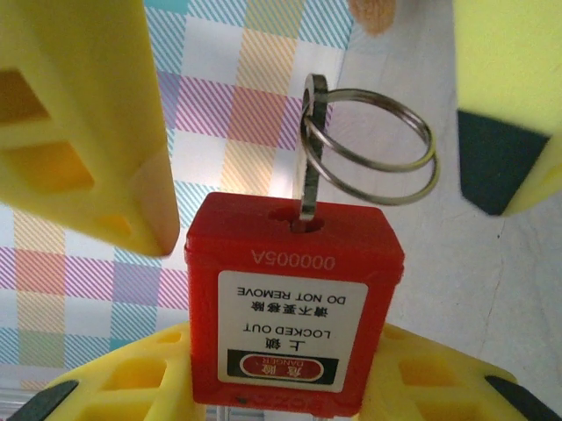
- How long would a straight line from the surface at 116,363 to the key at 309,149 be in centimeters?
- approx 5.7 cm
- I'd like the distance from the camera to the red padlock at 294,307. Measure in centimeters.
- I'd say 6.4 cm.
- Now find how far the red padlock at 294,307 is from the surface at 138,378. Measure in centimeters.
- Close to 3.7 cm.
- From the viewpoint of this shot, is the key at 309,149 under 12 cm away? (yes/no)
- Yes.
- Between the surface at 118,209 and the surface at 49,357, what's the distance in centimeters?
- My estimate is 83.7 cm.
